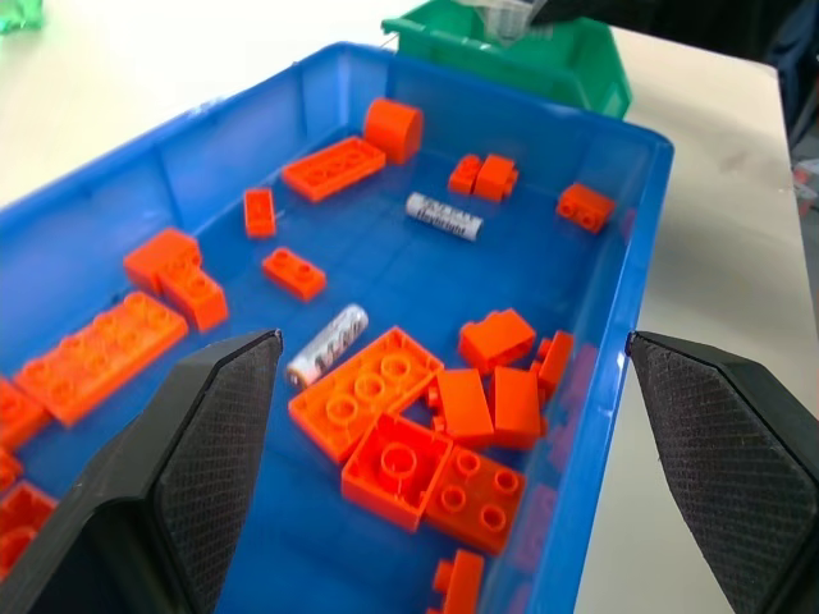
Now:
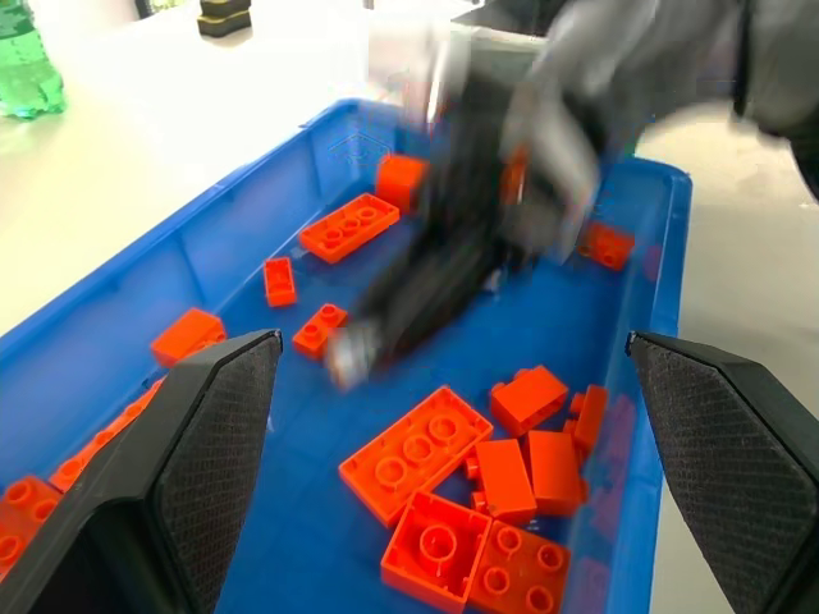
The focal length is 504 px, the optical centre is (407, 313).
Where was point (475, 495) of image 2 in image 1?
[436, 420]
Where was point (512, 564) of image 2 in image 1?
[469, 485]
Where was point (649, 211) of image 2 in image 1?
[630, 175]
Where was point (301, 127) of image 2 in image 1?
[293, 63]
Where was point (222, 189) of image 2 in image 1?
[204, 113]
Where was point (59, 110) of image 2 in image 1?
[37, 26]
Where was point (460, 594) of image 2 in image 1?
[416, 506]
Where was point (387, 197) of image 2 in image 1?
[374, 141]
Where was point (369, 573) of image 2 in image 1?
[327, 485]
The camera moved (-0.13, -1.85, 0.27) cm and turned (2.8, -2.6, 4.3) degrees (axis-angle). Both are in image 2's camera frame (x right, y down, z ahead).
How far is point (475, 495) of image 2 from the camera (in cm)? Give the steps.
In image 1: (436, 420)
Lens distortion: small
Without the rotation = (436, 420) rotated by (-2.8, 2.6, -4.3) degrees = (468, 443)
Disparity in y = 443 - 495 = -52 px
Pixels from centre = 443 - 313 = 130 px
Depth = (focal length * move down - pixels from centre * move ahead) / disparity = (504 * (-1.85) - 130 * 0.27) / (-52) = (-932.4 - 35.1) / (-52) = -967.5 / (-52) = 18.6 cm
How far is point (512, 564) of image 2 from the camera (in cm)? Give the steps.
In image 1: (469, 485)
Lens distortion: small
Without the rotation = (469, 485) rotated by (-2.8, 2.6, -4.3) degrees = (508, 508)
Disparity in y = 508 - 564 = -56 px
Pixels from centre = 508 - 313 = 195 px
Depth = (focal length * move down - pixels from centre * move ahead) / disparity = (504 * (-1.85) - 195 * 0.27) / (-56) = (-932.4 - 52.65) / (-56) = -985.05 / (-56) = 17.6 cm
